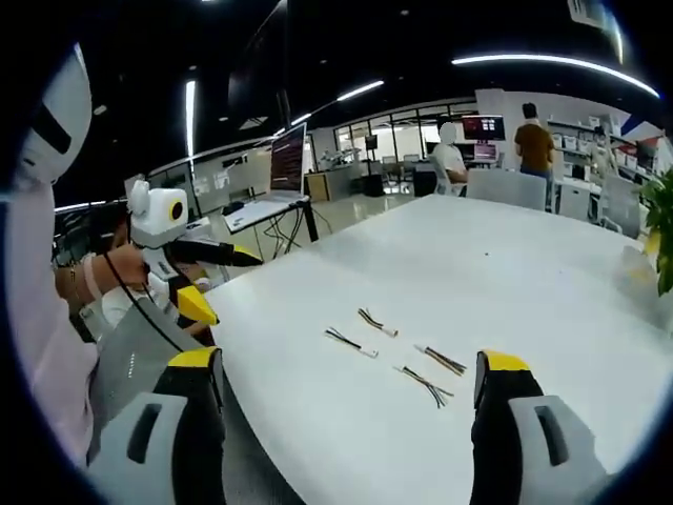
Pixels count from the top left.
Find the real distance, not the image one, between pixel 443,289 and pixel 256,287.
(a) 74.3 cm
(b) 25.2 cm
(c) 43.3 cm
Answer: (c)
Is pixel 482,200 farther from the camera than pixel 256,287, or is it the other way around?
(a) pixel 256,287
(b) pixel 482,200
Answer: (b)
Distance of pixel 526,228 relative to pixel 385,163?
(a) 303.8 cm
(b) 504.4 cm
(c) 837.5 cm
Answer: (b)
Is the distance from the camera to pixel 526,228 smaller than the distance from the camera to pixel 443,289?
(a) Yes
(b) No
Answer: (b)
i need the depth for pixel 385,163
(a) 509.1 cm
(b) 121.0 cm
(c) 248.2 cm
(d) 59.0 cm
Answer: (a)
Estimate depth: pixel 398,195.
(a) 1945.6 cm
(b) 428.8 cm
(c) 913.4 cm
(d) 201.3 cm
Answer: (b)
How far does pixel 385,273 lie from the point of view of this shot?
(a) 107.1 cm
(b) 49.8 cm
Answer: (b)
